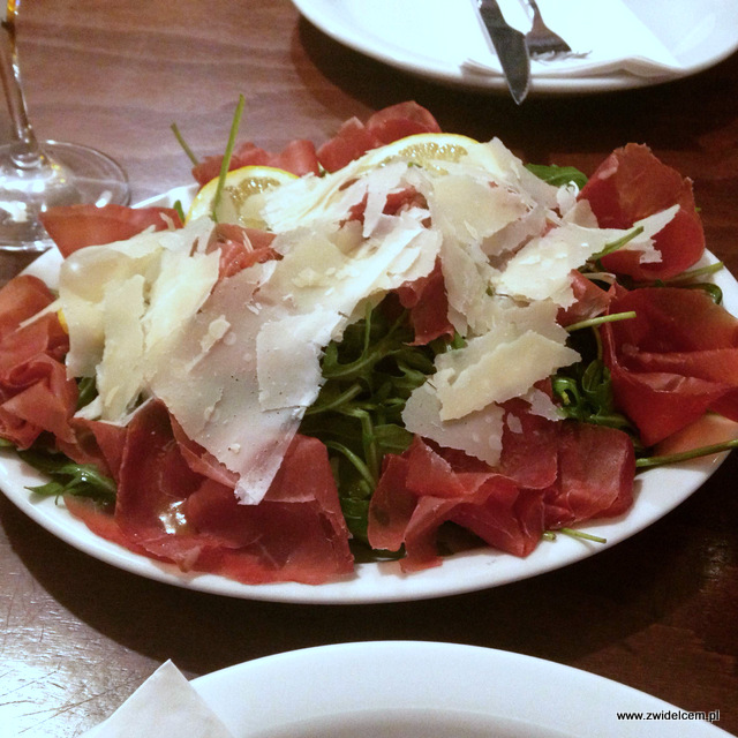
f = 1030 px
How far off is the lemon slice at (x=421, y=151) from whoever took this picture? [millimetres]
415mm
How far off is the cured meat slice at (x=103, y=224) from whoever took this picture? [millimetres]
390mm
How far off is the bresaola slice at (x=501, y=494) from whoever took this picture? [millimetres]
318mm
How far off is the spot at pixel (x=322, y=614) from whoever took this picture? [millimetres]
321mm
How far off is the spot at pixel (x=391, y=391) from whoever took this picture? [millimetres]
355mm
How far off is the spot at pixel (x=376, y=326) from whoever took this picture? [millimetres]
356mm
